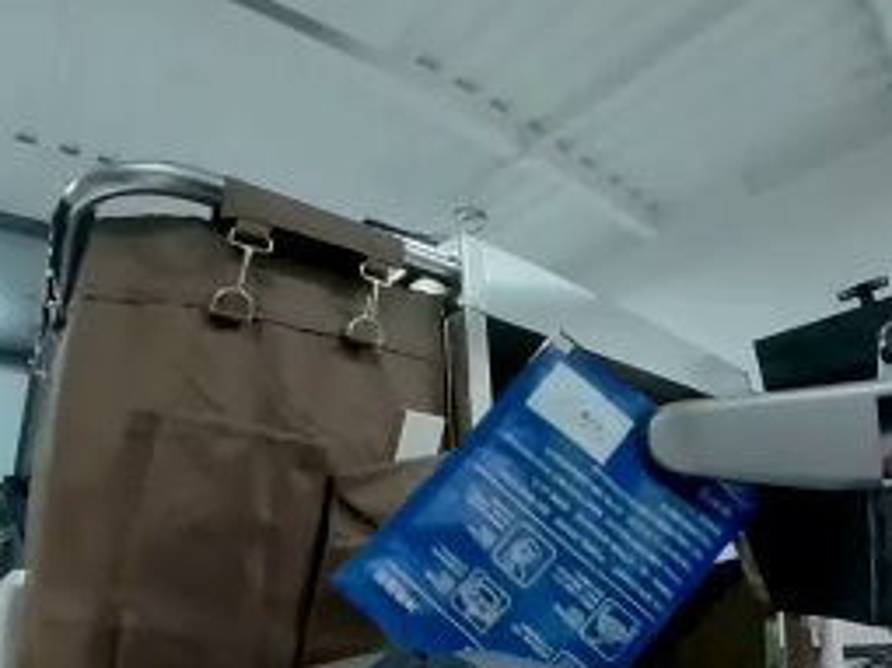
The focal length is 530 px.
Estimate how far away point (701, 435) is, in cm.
16.0
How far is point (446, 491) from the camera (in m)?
0.182
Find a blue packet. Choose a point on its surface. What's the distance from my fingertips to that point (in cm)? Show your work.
Where the fingertips would meet: at (467, 631), depth ≈ 11.0 cm
Blue packet: at (547, 543), depth ≈ 17.2 cm
Ahead = object depth - fingertip depth = 17.2 - 11.0 = 6.2 cm
Right of the fingertips ≈ 3.1 cm
Down from the fingertips ≈ -0.1 cm
Straight-line distance = √(ahead² + right² + down²) = √(6.2² + 3.1² + (-0.1)²) = 6.9 cm
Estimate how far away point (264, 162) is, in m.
2.945
